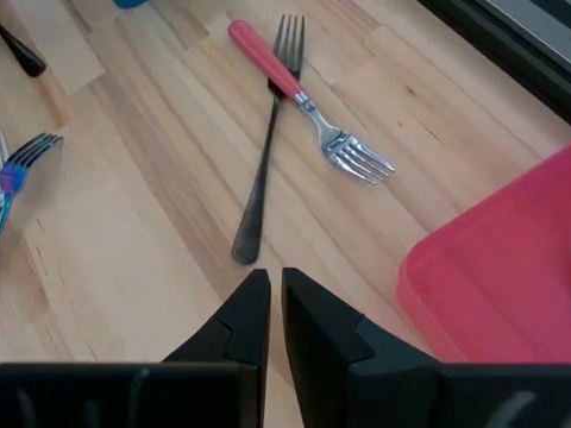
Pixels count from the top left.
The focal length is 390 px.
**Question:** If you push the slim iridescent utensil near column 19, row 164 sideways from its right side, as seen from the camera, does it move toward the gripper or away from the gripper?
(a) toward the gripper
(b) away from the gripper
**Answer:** b

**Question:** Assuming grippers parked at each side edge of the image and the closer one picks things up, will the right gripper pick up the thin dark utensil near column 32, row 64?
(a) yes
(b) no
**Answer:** b

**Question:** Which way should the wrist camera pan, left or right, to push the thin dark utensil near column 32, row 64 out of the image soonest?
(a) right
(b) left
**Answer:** a

